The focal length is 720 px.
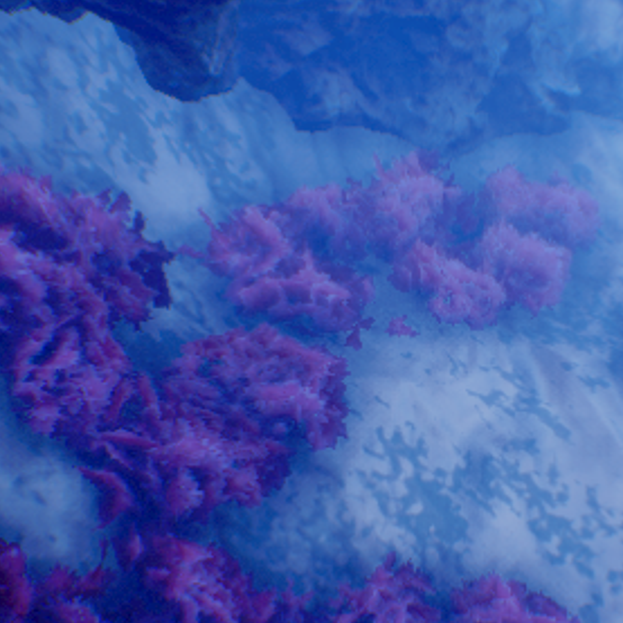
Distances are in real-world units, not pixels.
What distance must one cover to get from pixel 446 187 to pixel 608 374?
3385 mm

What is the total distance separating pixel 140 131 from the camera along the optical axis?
342 inches

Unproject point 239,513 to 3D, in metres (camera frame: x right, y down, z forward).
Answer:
(-0.58, 1.77, 6.31)

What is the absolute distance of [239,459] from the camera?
6.24m

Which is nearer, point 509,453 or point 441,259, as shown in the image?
point 509,453

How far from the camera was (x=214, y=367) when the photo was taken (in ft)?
22.4

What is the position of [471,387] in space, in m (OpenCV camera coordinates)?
(1.91, 0.91, 8.22)

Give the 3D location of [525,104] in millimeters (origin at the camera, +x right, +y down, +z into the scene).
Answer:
(3386, -3193, 11111)

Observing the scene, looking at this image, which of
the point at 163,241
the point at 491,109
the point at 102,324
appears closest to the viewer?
the point at 102,324

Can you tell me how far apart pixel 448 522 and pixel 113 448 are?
3.38 metres

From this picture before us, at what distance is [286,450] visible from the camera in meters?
6.63

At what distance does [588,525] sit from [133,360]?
193 inches

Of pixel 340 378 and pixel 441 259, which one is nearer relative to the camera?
pixel 340 378

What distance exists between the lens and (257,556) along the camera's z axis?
6.16 meters

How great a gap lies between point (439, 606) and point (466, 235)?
543cm

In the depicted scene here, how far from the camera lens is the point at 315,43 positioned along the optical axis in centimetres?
978

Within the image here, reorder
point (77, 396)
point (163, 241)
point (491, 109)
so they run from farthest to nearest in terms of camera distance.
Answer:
point (491, 109) → point (163, 241) → point (77, 396)

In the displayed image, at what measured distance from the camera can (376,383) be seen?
25.8ft

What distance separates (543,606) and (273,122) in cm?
696

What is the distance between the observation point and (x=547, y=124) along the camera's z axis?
11279 millimetres

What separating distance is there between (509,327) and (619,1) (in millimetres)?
6130

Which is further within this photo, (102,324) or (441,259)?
(441,259)

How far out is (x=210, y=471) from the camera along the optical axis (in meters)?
5.90
